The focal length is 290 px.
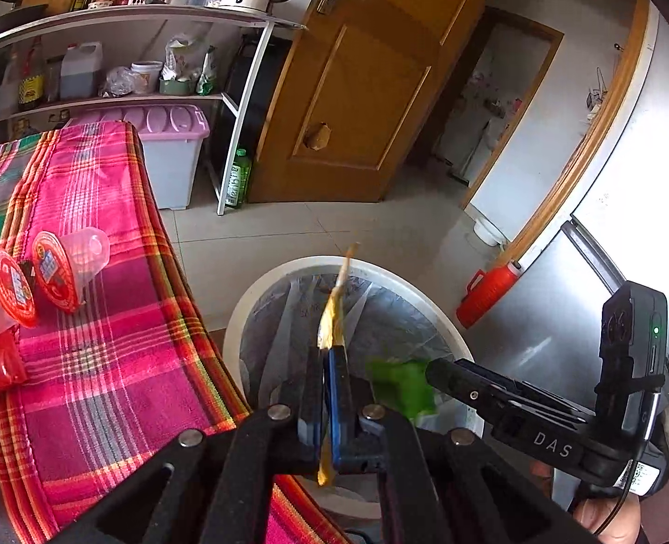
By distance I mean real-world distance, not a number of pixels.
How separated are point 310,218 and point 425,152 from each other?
6.494 ft

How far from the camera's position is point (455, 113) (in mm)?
2457

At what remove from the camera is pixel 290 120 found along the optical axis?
931 millimetres

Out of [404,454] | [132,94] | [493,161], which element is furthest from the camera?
[493,161]

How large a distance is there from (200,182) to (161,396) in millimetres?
1164

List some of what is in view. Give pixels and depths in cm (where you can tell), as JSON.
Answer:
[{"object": "yellow snack bag", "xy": [334, 307]}, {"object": "bin", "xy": [425, 304], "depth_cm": 30.1}, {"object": "checked cloth", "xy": [118, 332], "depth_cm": 11.4}]

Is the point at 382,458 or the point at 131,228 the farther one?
the point at 131,228

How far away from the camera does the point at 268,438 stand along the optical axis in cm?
6.4

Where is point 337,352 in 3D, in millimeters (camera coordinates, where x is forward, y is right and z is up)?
(113, 1, -33)

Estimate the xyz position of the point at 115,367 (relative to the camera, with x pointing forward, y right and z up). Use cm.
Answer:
(10.1, -10.4, -4.5)

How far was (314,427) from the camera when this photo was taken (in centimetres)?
7.2

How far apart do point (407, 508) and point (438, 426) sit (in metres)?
0.244

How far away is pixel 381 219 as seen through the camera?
1474 mm

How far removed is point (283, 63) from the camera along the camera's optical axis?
774 millimetres

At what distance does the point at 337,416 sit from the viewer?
0.076 meters

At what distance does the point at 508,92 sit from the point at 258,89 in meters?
3.113

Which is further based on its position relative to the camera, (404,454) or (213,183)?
(213,183)

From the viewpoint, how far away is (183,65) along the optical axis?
2.333 feet
